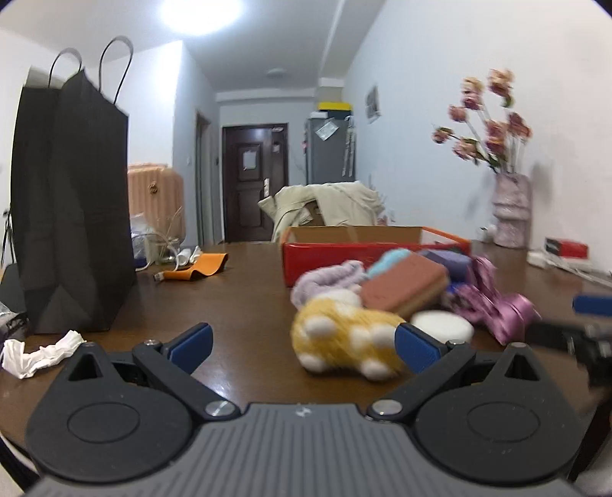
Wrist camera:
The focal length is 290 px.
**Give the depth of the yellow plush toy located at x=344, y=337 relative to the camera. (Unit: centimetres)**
21.4 cm.

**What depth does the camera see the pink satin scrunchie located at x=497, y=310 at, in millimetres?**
250 mm.

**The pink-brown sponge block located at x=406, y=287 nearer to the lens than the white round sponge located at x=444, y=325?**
No.

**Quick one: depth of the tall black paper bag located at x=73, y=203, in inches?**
9.5 in.

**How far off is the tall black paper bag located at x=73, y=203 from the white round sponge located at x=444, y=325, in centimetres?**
41.4 cm.

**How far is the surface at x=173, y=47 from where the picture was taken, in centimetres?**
231.2 cm.

